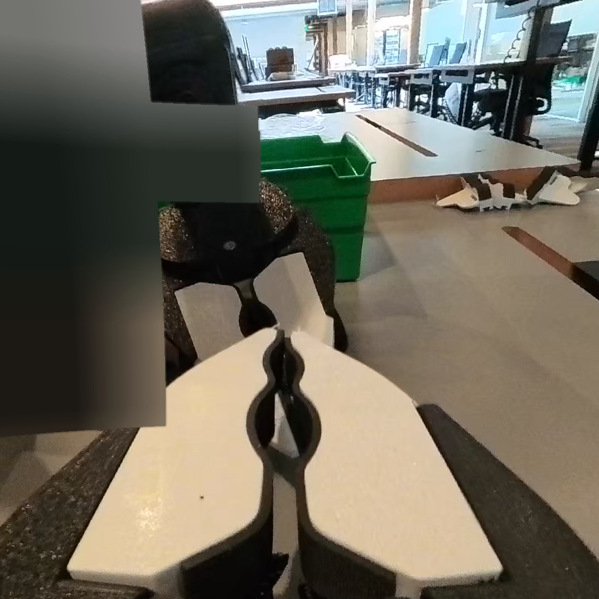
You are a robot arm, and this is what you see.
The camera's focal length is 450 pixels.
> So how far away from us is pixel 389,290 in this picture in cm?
about 40.5 centimetres
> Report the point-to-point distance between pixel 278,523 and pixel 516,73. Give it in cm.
about 455.2 centimetres
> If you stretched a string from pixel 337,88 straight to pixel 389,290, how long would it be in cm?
about 289.7 centimetres
